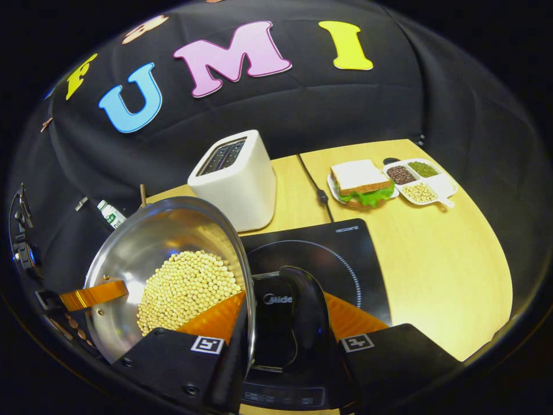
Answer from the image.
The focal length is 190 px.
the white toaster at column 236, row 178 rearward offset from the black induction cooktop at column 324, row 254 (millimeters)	59
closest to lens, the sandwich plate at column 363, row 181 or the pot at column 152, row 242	pot
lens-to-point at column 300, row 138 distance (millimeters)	681
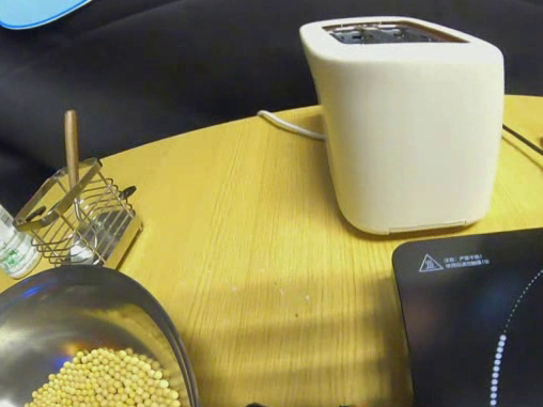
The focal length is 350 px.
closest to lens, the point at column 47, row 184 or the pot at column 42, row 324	pot at column 42, row 324
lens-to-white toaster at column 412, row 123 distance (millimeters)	196
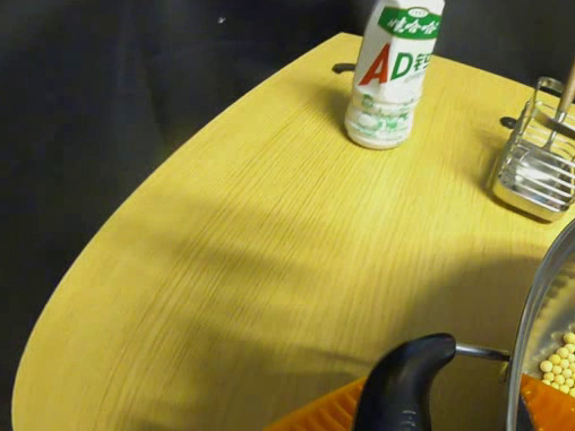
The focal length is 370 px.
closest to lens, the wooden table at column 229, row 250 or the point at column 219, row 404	point at column 219, row 404
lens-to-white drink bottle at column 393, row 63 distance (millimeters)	253
